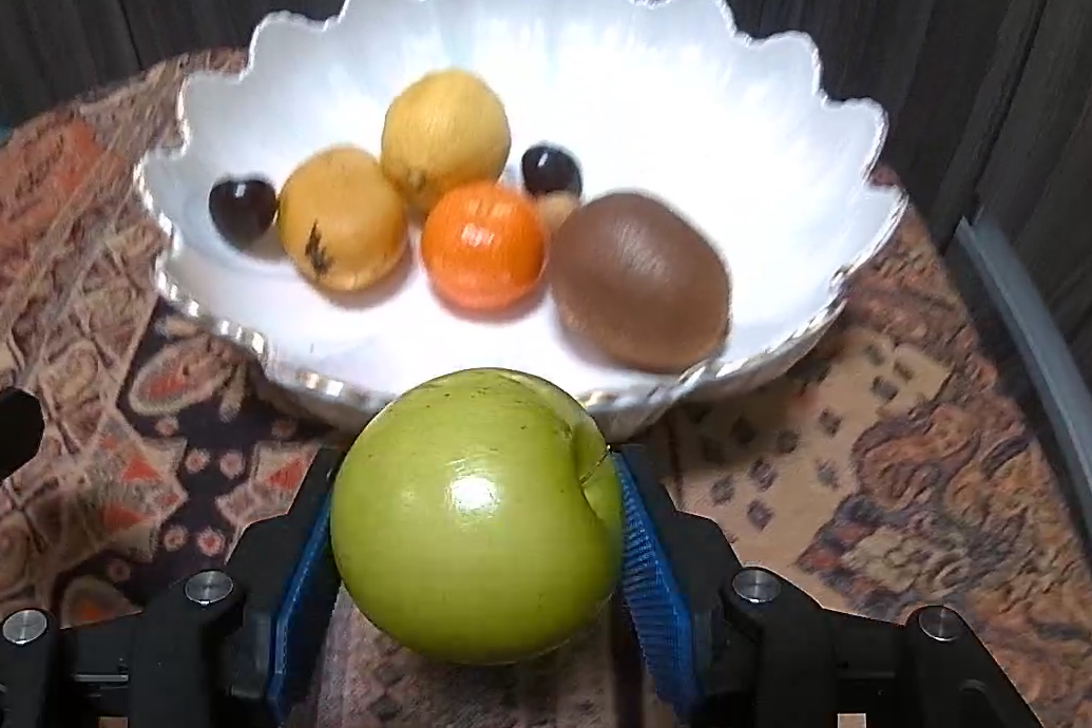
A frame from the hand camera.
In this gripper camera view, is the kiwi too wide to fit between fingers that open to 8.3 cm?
no
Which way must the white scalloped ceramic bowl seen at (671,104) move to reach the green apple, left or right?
left
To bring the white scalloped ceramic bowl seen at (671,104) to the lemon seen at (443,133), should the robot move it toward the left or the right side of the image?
left
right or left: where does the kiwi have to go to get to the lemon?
left
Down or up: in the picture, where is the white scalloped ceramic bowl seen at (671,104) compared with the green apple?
up
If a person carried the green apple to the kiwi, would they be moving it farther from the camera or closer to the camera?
farther
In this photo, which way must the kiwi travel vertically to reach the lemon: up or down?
up
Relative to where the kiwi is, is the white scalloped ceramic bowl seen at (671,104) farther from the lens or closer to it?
farther
